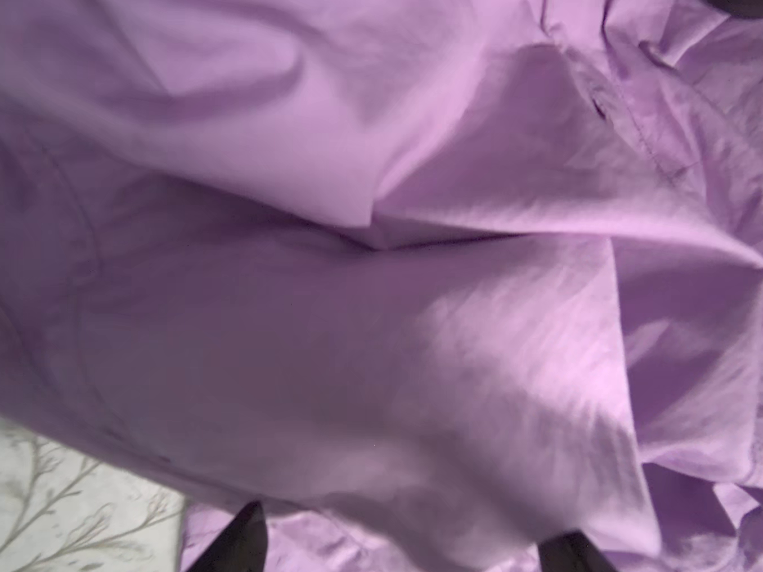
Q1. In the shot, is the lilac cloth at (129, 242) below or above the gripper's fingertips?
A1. Above

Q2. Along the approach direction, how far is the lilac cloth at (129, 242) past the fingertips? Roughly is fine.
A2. Roughly 4 cm

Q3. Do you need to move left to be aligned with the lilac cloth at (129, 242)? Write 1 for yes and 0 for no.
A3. 1

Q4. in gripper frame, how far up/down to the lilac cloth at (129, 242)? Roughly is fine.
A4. Up by 5 cm

